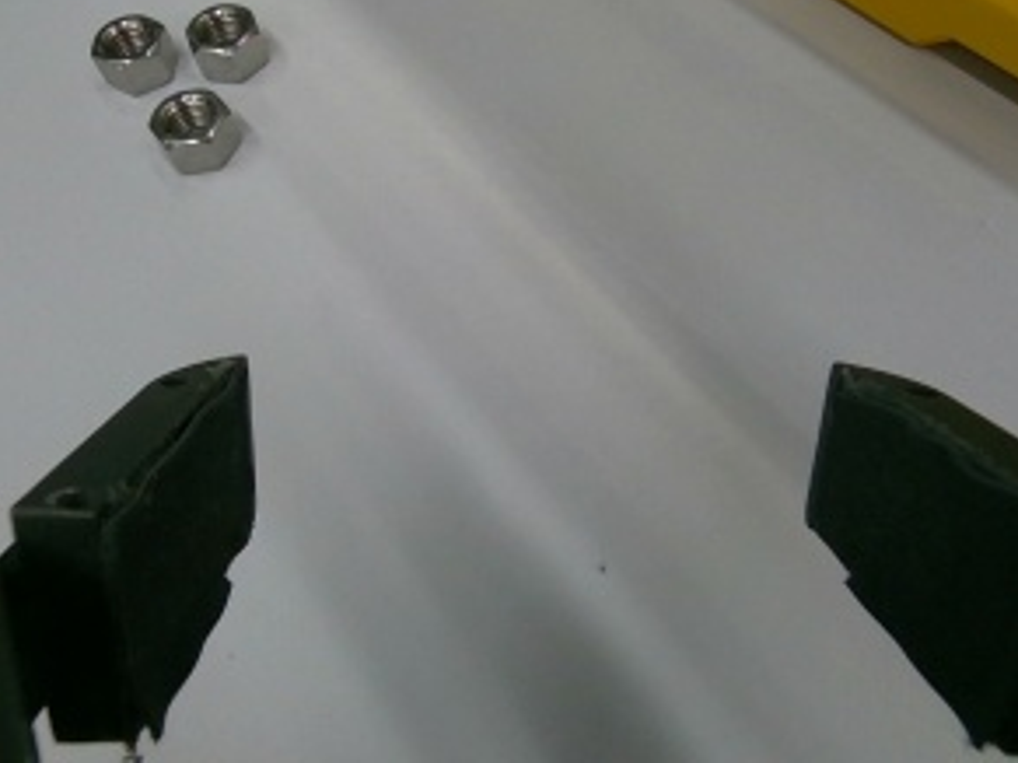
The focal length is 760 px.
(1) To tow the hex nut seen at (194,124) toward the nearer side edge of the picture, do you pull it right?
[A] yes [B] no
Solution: [B]
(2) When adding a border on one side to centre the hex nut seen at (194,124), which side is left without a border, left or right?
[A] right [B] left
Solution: [A]
